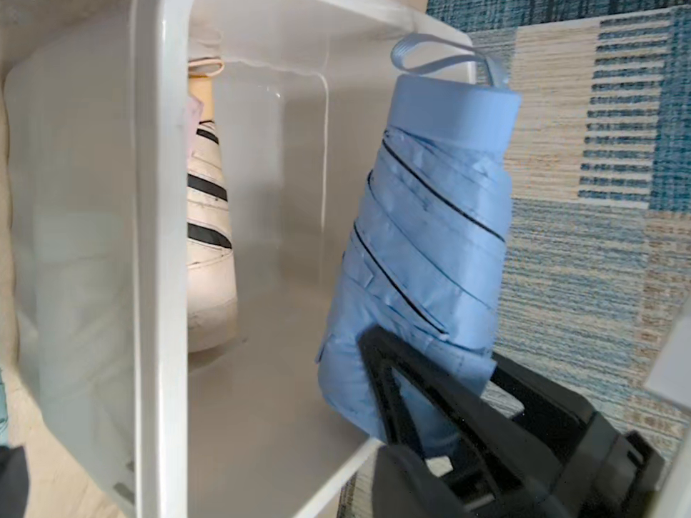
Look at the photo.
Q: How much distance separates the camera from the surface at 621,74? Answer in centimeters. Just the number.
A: 64
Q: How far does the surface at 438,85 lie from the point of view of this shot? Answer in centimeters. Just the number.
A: 22
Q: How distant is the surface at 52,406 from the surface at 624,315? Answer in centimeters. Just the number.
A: 59
